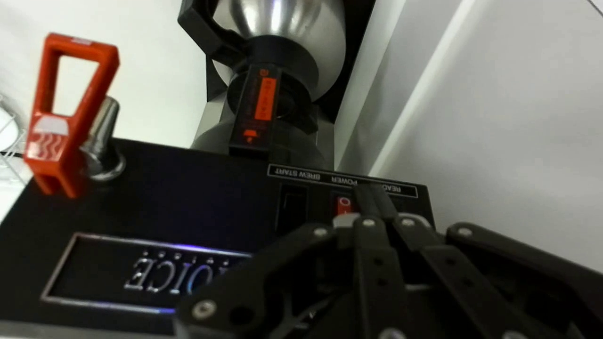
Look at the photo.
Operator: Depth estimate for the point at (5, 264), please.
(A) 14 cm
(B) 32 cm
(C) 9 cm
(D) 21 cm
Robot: (A) 14 cm
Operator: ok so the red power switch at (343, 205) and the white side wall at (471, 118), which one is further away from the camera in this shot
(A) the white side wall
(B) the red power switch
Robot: (A) the white side wall
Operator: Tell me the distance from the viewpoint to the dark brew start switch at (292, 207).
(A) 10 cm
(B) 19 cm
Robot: (B) 19 cm
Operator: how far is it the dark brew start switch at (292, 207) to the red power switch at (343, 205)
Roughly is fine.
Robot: 3 cm
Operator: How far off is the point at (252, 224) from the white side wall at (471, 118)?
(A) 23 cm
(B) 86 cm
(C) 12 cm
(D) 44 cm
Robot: (A) 23 cm
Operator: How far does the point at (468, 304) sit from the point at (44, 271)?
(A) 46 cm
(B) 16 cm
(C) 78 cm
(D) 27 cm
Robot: (B) 16 cm
